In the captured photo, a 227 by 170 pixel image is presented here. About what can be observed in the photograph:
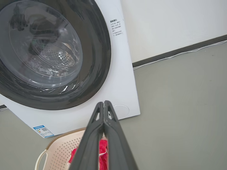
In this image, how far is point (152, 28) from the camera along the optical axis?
0.849m

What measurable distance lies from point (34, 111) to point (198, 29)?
1195 millimetres

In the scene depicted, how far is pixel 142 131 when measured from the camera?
22.52 inches

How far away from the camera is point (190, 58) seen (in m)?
0.882

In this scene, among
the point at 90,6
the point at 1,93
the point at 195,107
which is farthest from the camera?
the point at 195,107

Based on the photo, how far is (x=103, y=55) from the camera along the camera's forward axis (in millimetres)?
387

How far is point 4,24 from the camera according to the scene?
1.075ft

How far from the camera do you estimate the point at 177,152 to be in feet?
1.545

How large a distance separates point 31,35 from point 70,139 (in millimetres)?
455

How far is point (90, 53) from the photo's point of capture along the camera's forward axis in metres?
0.389

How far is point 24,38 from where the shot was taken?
0.376 metres

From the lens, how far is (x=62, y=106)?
50.5cm

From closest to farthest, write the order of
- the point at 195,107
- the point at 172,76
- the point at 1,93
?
the point at 1,93, the point at 195,107, the point at 172,76

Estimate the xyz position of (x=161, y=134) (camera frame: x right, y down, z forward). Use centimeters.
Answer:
(21.2, 22.0, 53.8)

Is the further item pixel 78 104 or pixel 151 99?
pixel 151 99

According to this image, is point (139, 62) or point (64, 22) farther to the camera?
point (139, 62)

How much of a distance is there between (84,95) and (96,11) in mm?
306

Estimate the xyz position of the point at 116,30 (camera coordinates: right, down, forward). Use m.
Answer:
(0.009, -0.169, 0.368)

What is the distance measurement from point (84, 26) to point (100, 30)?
49 millimetres

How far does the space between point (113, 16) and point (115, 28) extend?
0.112ft

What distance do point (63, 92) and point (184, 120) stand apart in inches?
21.81

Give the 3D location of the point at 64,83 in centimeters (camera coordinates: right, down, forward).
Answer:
(-20.4, -0.4, 47.3)
